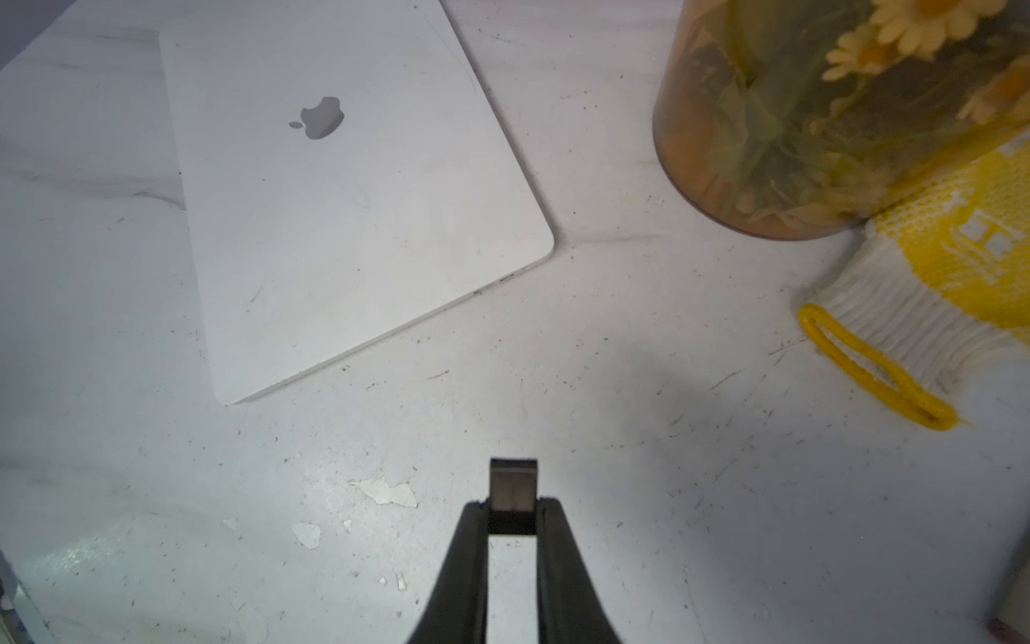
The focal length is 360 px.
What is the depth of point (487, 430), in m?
0.198
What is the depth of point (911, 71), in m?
0.111
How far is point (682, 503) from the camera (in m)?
0.181
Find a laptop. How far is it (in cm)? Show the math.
Pixel: (362, 209)
Edge pixels: (188, 221), (480, 85)
Apparent span = √((480 - 188)² + (221 - 85)²) = 322 px
Actual span ≈ 21.4 cm
Distance from the camera = focal length × actual span / apparent span = 360 × 21.4 / 322 = 23.9 cm
